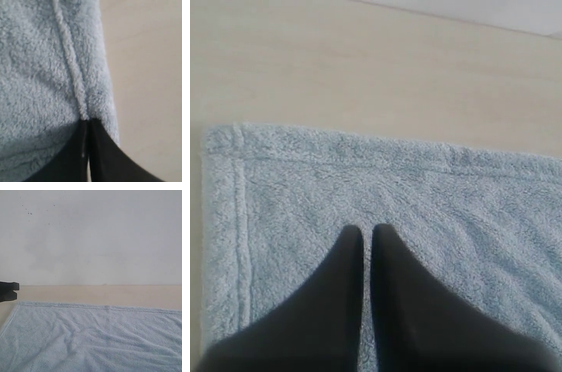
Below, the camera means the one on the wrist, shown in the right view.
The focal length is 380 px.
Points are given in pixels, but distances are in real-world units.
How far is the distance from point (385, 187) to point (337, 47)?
0.120m

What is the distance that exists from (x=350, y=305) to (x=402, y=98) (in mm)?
240

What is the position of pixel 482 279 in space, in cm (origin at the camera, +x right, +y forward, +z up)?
(7.0, 25.7, -6.1)

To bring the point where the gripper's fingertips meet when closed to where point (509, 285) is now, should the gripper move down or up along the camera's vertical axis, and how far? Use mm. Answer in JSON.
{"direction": "down", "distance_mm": 40}

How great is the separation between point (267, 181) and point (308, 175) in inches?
1.01

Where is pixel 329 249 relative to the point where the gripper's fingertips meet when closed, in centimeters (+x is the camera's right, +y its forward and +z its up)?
(-2.6, 10.4, -1.1)

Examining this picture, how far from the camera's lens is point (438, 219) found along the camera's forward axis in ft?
0.850

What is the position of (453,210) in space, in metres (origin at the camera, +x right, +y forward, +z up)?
(0.054, 0.267, -0.017)

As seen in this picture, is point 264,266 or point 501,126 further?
point 501,126

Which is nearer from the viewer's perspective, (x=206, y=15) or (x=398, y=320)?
(x=398, y=320)

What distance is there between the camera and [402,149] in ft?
0.878

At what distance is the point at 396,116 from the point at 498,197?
97mm

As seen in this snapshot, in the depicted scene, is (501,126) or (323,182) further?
(501,126)

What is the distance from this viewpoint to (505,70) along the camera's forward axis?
35.4 centimetres

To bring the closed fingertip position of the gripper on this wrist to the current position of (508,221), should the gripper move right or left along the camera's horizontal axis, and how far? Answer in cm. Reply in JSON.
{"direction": "right", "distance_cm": 9.7}

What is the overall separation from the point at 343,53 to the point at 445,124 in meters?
0.096

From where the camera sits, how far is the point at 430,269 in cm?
24.4

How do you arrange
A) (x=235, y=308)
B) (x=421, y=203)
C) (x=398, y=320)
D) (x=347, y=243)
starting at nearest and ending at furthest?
1. (x=398, y=320)
2. (x=347, y=243)
3. (x=235, y=308)
4. (x=421, y=203)

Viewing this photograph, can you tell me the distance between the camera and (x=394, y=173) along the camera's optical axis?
25.9cm

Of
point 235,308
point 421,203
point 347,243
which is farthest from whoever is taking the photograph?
point 421,203

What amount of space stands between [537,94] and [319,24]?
208 mm

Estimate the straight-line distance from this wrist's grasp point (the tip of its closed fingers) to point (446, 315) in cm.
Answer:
5.4

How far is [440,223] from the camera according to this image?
259mm

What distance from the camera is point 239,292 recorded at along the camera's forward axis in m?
0.200

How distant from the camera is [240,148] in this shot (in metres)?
0.228

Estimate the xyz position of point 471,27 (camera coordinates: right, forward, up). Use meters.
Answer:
(0.091, 0.362, 0.151)

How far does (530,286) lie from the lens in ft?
0.879
